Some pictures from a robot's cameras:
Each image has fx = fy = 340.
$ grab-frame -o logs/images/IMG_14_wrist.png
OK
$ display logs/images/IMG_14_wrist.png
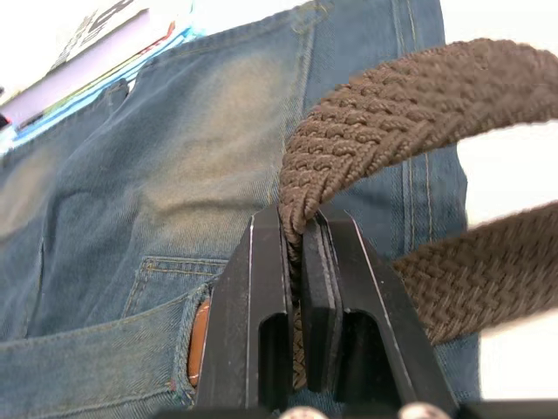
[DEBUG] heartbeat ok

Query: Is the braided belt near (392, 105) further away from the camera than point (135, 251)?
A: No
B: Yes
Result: A
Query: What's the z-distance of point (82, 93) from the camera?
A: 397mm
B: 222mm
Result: A
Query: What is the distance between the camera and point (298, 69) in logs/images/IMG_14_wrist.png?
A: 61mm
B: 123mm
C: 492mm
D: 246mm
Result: D
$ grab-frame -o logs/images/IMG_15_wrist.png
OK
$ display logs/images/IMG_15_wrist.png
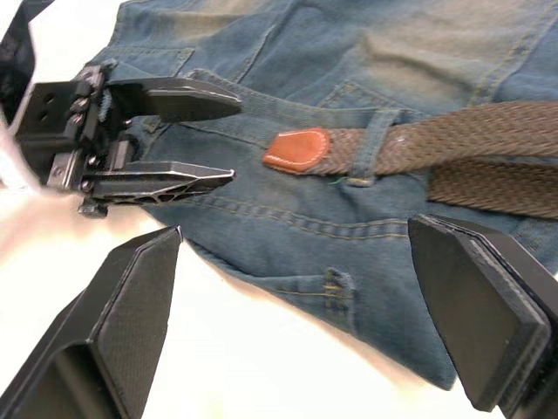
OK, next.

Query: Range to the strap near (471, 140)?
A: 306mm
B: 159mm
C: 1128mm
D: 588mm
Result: B
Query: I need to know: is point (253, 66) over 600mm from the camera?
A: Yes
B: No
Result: B
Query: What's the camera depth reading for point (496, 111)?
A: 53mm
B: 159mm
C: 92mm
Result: B
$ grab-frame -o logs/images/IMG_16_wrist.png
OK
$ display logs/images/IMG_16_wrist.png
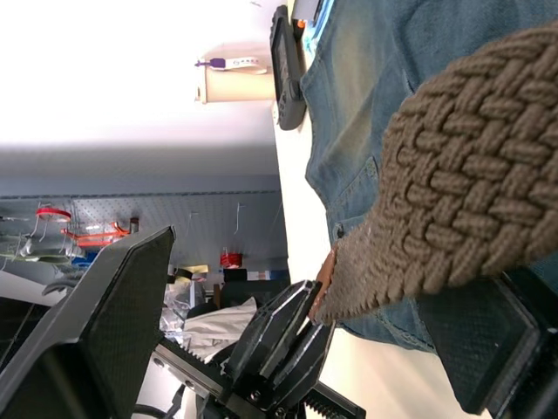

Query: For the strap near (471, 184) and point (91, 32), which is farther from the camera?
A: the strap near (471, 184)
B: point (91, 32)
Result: B
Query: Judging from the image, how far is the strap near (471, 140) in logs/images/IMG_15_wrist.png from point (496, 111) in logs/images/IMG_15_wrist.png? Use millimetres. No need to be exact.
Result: 19mm
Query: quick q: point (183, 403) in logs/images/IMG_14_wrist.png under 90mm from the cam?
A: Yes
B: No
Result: B
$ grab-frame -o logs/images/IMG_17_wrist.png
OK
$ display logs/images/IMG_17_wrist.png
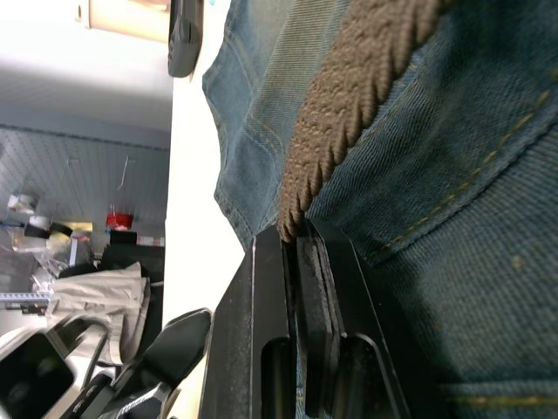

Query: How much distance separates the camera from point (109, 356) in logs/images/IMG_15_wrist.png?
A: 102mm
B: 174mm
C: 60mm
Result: C
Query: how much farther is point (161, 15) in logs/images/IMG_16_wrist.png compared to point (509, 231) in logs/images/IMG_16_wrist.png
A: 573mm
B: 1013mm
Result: A
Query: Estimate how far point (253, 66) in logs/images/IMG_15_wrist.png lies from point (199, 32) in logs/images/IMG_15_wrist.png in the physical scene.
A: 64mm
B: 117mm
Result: B
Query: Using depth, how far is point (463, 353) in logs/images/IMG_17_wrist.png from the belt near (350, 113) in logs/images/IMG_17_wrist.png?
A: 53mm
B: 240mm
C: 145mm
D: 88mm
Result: A
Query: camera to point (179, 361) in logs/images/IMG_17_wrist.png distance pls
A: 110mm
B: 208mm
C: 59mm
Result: B
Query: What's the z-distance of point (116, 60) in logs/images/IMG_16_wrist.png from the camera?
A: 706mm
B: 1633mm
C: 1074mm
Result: A
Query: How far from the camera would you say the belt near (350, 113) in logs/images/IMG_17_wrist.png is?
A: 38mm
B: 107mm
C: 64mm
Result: C
